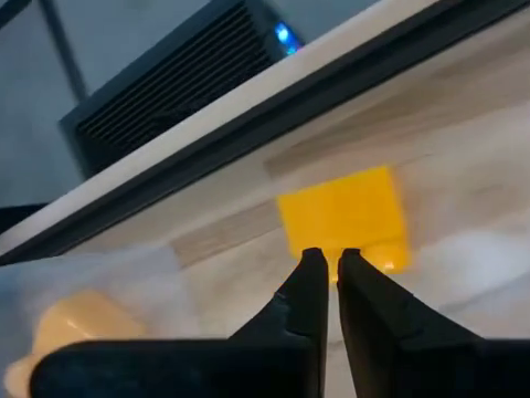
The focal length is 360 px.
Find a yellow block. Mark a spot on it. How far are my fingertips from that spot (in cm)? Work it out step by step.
Where the fingertips would meet: at (333, 265), depth ≈ 11.0 cm
Yellow block: at (342, 215), depth ≈ 18.9 cm
Ahead = object depth − fingertip depth = 18.9 − 11.0 = 7.9 cm
Right of the fingertips ≈ 1.2 cm
Down from the fingertips ≈ -1.2 cm
Total distance = √(ahead² + right² + down²) = √(7.9² + 1.2² + (-1.2)²) = 8.1 cm
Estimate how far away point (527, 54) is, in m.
0.183
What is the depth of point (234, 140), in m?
0.225
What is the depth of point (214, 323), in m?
0.260
